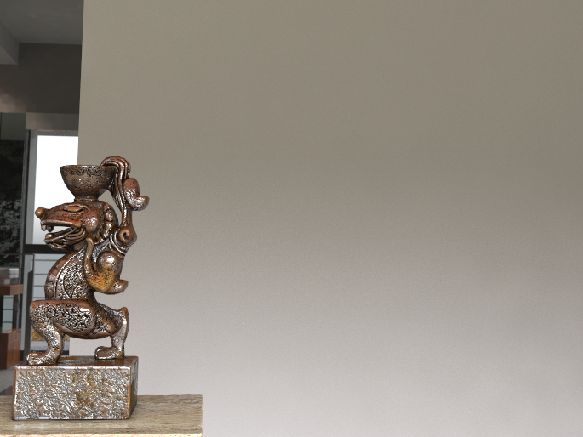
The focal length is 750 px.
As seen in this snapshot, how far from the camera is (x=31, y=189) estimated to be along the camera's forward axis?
270 cm

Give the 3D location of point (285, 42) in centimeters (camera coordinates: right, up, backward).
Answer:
(-2, 67, -284)

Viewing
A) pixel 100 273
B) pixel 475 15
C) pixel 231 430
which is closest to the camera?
pixel 100 273

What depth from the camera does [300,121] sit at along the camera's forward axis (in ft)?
9.28

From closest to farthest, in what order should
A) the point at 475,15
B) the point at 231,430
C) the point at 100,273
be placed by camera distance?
the point at 100,273, the point at 231,430, the point at 475,15

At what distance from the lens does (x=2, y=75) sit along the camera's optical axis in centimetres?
271

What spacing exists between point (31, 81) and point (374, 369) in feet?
5.40

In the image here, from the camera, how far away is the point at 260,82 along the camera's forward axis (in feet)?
9.25

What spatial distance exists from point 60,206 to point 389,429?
1.99 metres

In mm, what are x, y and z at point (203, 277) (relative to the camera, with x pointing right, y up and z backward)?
(-319, -214, -2752)

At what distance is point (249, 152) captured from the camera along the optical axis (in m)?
2.80

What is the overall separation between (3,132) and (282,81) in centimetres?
104

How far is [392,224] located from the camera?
2844 millimetres

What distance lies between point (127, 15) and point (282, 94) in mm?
654

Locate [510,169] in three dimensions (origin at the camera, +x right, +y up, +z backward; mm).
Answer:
(838, 189, -2909)

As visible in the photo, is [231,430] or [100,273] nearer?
[100,273]

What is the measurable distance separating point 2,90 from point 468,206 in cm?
178

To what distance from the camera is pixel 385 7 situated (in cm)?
289

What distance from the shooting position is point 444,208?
2872 millimetres

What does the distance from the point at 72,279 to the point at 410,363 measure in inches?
76.1

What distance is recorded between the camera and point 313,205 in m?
2.81

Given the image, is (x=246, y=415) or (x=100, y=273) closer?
(x=100, y=273)
